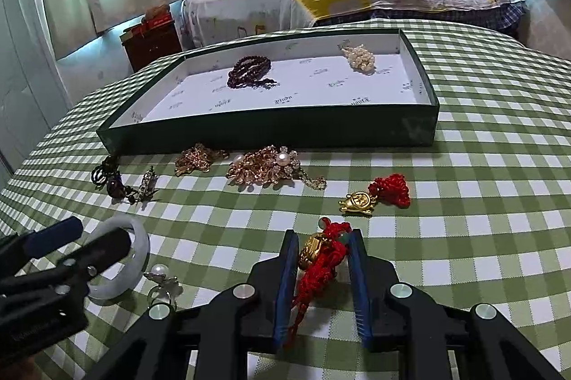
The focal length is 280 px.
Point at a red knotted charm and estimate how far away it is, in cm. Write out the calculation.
Pixel: (392, 189)
Edge pixels: (373, 182), (408, 193)
Apparent size = √((408 - 373)² + (193 - 182)²) = 37 px
Real size ≈ 2.2 cm
Depth = focal length · real size / apparent size = 280 · 2.2 / 37 = 16.6 cm
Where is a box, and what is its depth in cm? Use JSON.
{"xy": [231, 115], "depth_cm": 19.6}
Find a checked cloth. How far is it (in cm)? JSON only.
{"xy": [548, 191], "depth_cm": 14.8}
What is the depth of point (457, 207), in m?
0.153
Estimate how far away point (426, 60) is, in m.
0.326
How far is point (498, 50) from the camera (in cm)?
35.6
